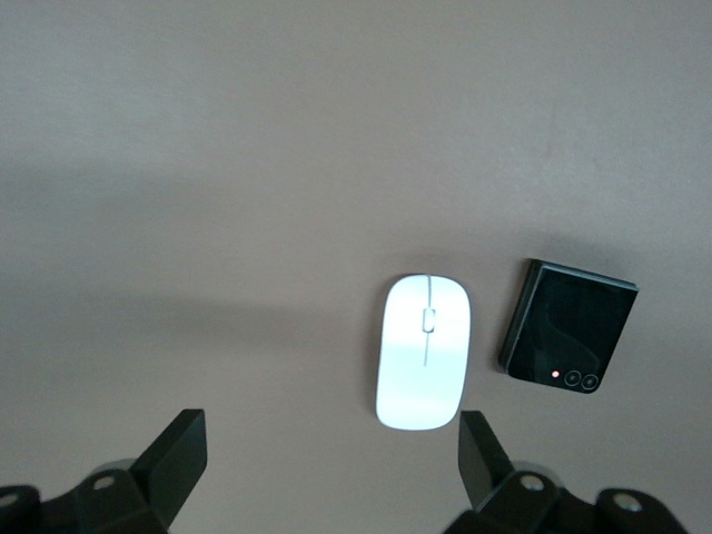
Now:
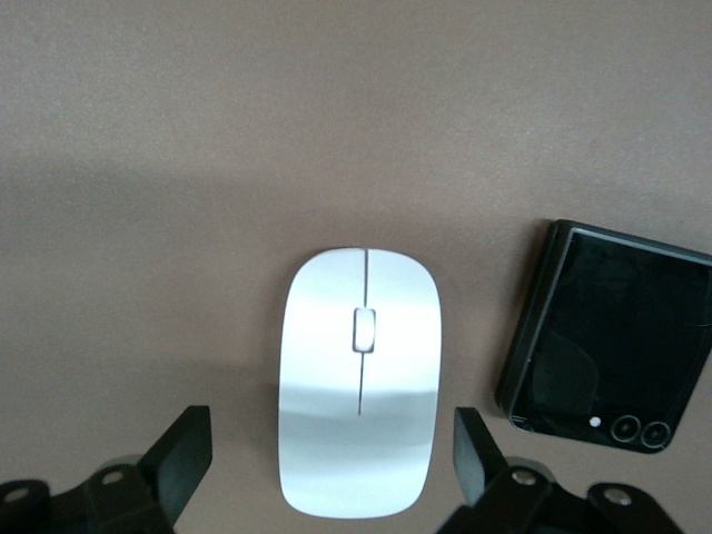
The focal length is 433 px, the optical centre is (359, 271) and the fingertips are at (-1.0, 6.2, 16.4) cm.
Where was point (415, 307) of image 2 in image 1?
[456, 308]
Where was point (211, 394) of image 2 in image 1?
[336, 350]
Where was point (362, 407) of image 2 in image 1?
[427, 362]
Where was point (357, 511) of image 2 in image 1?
[417, 425]
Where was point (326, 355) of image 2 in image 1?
[408, 332]
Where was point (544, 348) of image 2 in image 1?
[526, 331]
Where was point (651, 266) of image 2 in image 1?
[587, 287]
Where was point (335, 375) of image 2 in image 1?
[412, 343]
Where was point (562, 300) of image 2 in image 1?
[536, 305]
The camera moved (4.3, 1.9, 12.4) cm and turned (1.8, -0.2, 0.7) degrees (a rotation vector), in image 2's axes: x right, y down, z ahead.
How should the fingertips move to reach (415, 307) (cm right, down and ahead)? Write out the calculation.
Match in image 1: (456, 308)
Lens distortion: small
Without the rotation = (456, 308) rotated by (-1.8, 0.2, -0.7) degrees = (458, 321)
Parallax in x = 458 - 415 = 43 px
Pixels from centre = 458 - 359 = 99 px
Depth = (focal length * move right - pixels from centre * move ahead) / parallax = (433 * 4.3 - 99 * 12.4) / 43 = (1861.9 - 1227.6) / 43 = 634.3 / 43 = 14.8 cm
Right of the camera = (x - centre x) * depth / focal length = (415 - 359) * 14.8 / 433 = 1.9 cm
Down from the camera = (y - centre y) * depth / focal length = (307 - 271) * 14.8 / 433 = 1.2 cm
From the fingertips = (right, down, depth) - fingertips = (1.9, 1.2, 14.8) - (-1.0, 6.2, 16.4) = (2.9, -5.0, -1.6) cm
Between the fingers? no
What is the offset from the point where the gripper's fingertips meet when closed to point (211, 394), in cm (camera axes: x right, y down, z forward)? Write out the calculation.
Match in image 1: (336, 350)
Lens distortion: small
Without the rotation = (336, 350) rotated by (-1.8, 0.2, -0.7) degrees = (338, 364)
Parallax in x = 338 - 211 = 127 px
Pixels from centre = 338 - 359 = -21 px
Depth = (focal length * move right - pixels from centre * move ahead) / parallax = (433 * 4.3 - (-21) * 12.4) / 127 = (1861.9 - (-260.4)) / 127 = 2122.3 / 127 = 16.7 cm
Right of the camera = (x - centre x) * depth / focal length = (211 - 359) * 16.7 / 433 = -5.7 cm
Down from the camera = (y - centre y) * depth / focal length = (394 - 271) * 16.7 / 433 = 4.7 cm
From the fingertips = (right, down, depth) - fingertips = (-5.7, 4.7, 16.7) - (-1.0, 6.2, 16.4) = (-4.7, -1.5, 0.3) cm
Between the fingers? maybe
